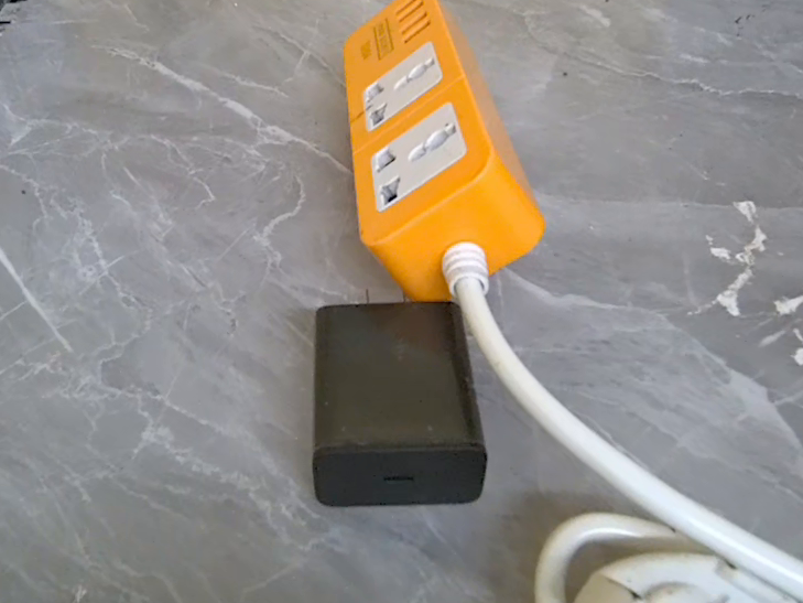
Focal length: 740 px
the black plug how wide
I need it in centimetres. 4.6 centimeters
How far does the orange socket strip lie from the point of view of this shot? I need it in centimetres. 25.0 centimeters
Say the depth of the black plug. I need it in centimetres. 20.7 centimeters
